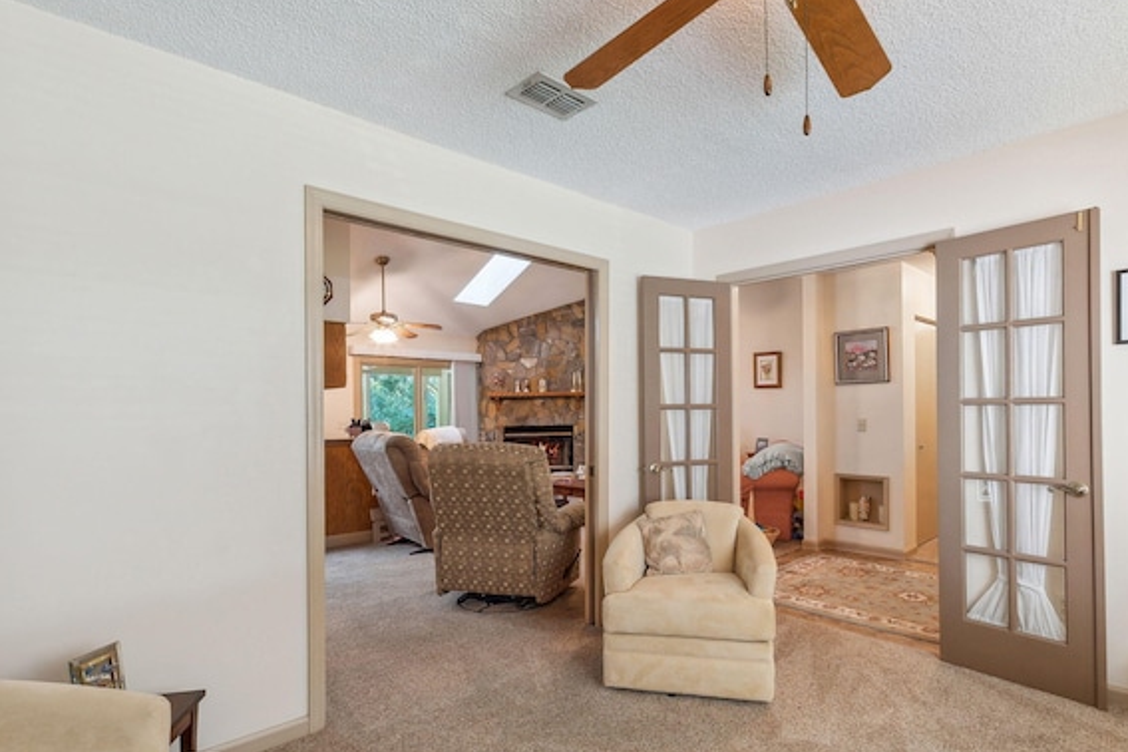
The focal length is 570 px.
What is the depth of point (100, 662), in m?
1.701
